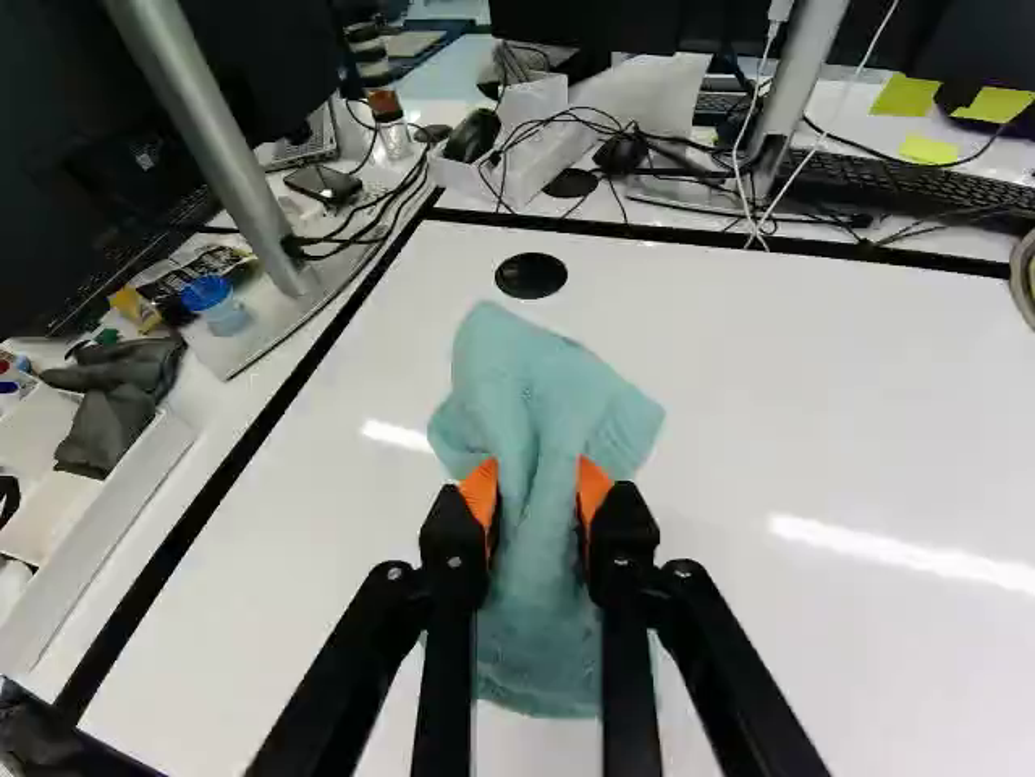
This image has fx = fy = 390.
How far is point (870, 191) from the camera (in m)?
0.478
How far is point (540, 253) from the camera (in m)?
0.490
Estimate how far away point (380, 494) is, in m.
0.309
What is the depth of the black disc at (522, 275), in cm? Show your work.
Actual size ~ 8.6 cm
Endpoints: (495, 275), (566, 275)
Size in pixels = 566 - 495 = 71 px
Distance from the camera = focal length * actual size / size in pixels = 390 * 8.6 / 71 = 47.2 cm
